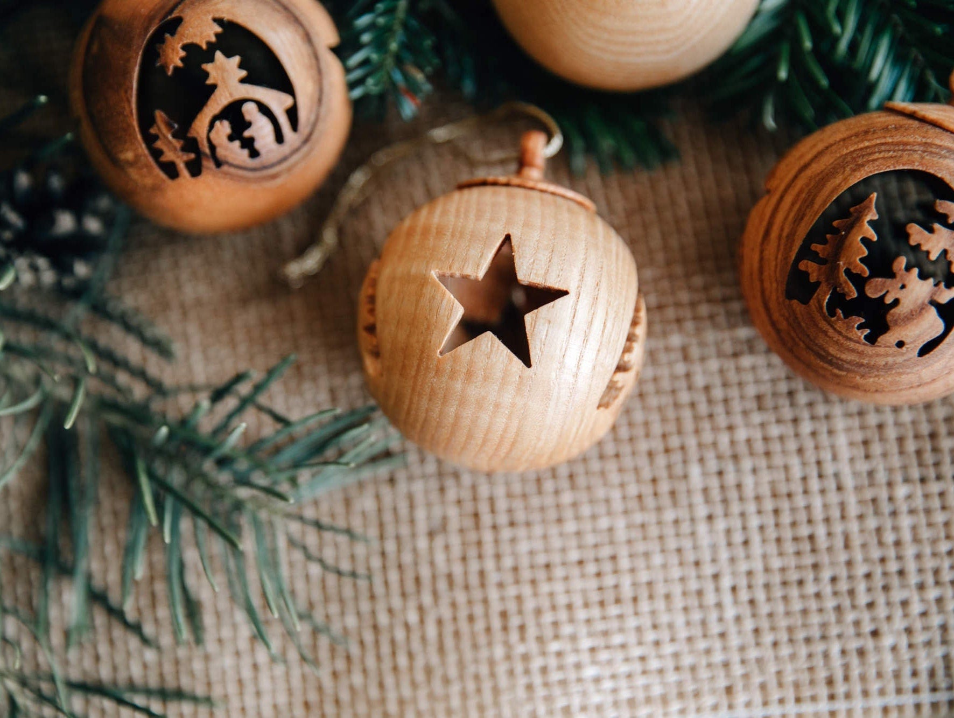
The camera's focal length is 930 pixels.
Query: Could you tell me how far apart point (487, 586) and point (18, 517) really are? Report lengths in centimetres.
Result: ~11.1 centimetres
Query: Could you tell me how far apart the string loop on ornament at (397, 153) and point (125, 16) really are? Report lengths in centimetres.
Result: ~6.6 centimetres
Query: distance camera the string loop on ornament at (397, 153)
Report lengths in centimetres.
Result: 22.1 centimetres or so.
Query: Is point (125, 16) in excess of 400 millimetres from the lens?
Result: nope
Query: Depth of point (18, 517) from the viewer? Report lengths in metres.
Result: Somewhere near 0.218 metres.
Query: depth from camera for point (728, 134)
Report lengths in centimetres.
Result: Maybe 21.9 centimetres.
